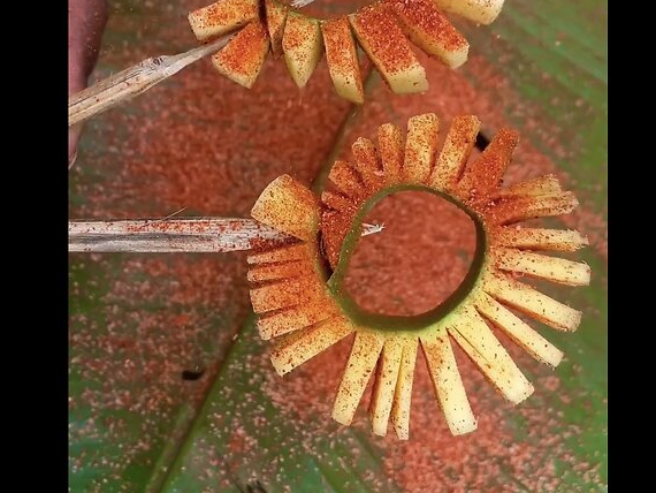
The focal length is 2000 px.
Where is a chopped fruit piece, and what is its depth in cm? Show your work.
Position in the image: (436, 332)
Edge pixels: (251, 294), (587, 267)
Size in pixels = √((587 - 251)² + (294 - 267)²) = 337 px
True size ≈ 10.6 cm
Distance from the camera = focal length × true size / size in pixels = 2000 × 10.6 / 337 = 62.9 cm
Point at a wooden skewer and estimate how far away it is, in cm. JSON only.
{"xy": [177, 62], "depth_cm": 66.5}
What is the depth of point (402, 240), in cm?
67.9
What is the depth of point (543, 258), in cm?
63.3
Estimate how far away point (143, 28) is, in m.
0.694
